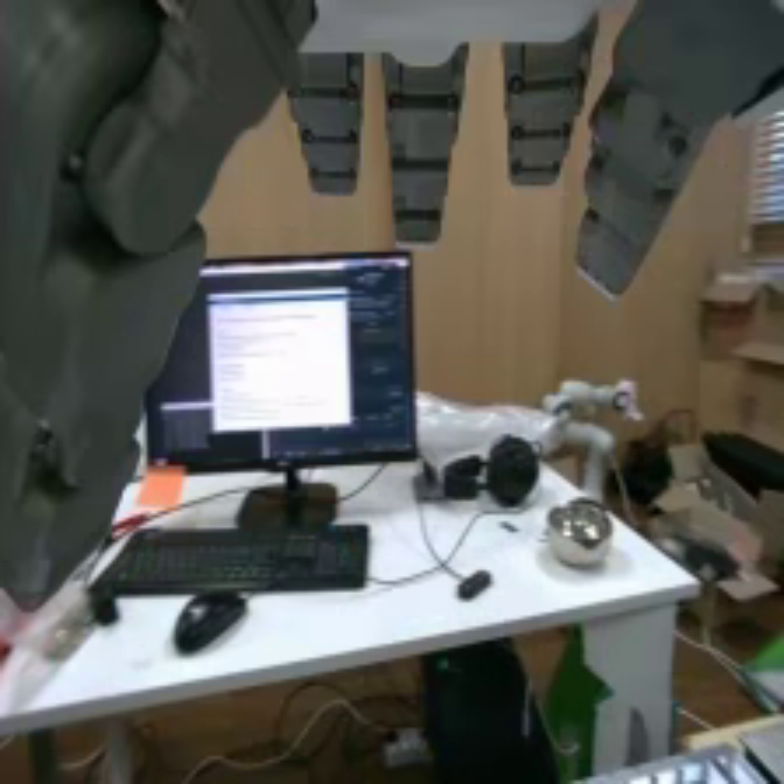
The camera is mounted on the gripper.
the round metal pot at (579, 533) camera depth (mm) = 808
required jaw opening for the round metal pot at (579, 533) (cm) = 10
